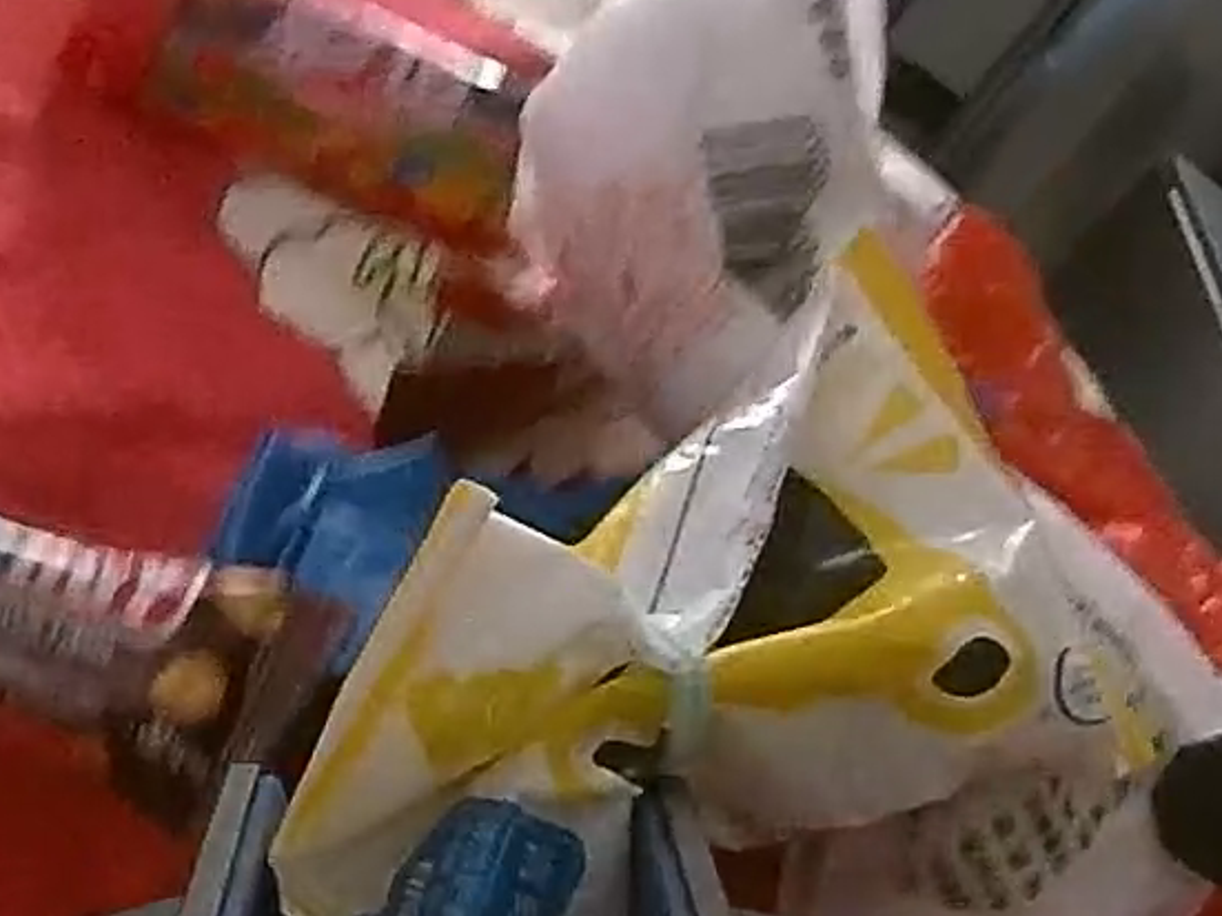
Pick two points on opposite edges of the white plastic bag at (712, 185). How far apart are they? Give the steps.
Physical span ≈ 5.2 cm
Edge pixels: (516, 191), (884, 180)
Span in pixels = sqrt((884 - 516)^2 + (191 - 180)^2) = 368 px
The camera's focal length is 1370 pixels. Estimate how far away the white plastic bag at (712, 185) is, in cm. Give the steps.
Depth = focal length * physical span / span in pixels = 1370 * 5.2 / 368 = 19.4 cm
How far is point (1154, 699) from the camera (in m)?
0.16
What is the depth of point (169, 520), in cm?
18.2
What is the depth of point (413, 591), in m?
0.11
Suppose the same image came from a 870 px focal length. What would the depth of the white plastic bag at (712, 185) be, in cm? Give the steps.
Depth = focal length * physical span / span in pixels = 870 * 5.2 / 368 = 12.3 cm
